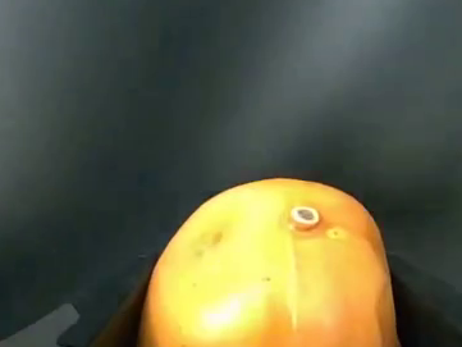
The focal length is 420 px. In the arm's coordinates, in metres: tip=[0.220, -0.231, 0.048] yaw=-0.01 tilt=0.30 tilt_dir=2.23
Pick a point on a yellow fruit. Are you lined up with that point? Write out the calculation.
Yellow fruit: at (265, 318)
Spot straight below the gripper: (261, 272)
Offset right in the image ≈ 0.005 m
Offset up in the image ≈ 0.006 m (as if seen from straight overhead; perspective puts the point's pixel below the landing spot)
Image right, in the arm's axes = (cos(yaw), sin(yaw)) = (cos(-0.01), sin(-0.01)) = (1.000, -0.010)
Image up, in the arm's axes = (-sin(yaw), cos(yaw)) = (0.010, 1.000)
Move = offset right × image right + offset up × image up = 0.005 × (1.000, -0.010) + 0.006 × (0.010, 1.000) = (0.005, 0.006) m
Target = tip + move = (0.220, -0.231) + (0.005, 0.006) = (0.225, -0.225) m
Length of the move = √(0.005² + 0.006²) = 0.008 m
Lined up (within 0.02 m)? 0.008 < 0.02, so yes
